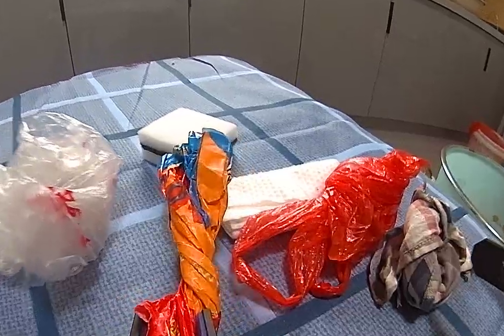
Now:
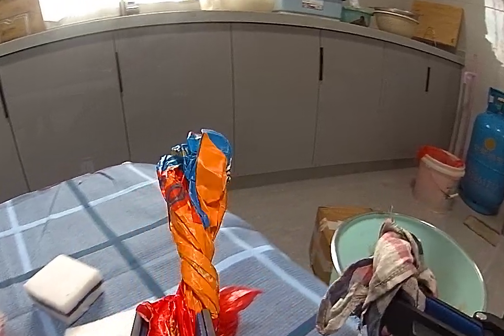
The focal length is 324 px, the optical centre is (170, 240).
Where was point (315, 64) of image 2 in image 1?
[384, 16]
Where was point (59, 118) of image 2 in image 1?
[120, 25]
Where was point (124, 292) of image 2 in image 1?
[258, 158]
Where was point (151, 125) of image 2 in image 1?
[215, 44]
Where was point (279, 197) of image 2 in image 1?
hidden
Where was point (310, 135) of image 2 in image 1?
[370, 84]
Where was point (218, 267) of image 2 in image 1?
[352, 151]
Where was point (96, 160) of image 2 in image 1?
hidden
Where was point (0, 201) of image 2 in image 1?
hidden
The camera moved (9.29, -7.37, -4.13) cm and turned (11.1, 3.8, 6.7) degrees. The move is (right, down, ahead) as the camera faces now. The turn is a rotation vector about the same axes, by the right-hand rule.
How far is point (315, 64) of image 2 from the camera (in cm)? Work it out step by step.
In image 1: (384, 16)
Lens distortion: too large to triangulate
Depth ≈ 109.9 cm
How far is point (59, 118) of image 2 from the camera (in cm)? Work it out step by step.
In image 1: (120, 25)
Lens distortion: too large to triangulate
Depth ≈ 106.6 cm
